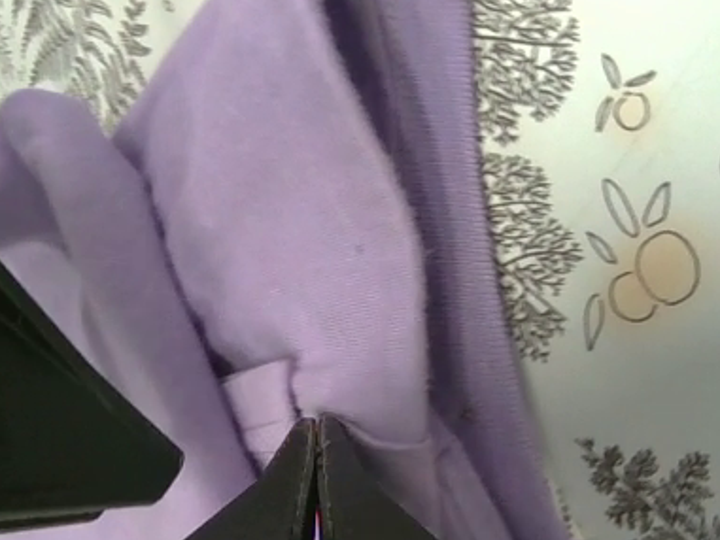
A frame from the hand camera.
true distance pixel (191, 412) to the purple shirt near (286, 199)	5.8 cm
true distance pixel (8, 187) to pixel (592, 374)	14.9 cm
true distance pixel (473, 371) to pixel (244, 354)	5.7 cm
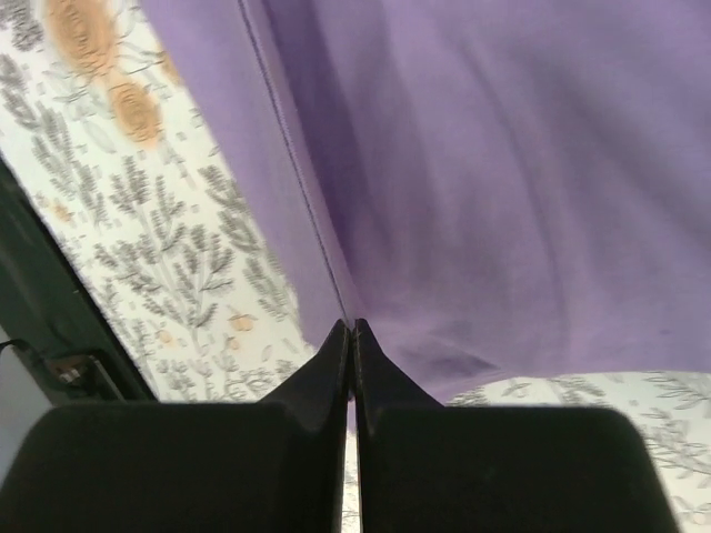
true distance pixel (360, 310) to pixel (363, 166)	6.3 cm
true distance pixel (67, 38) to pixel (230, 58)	9.3 cm
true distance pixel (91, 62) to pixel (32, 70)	4.2 cm
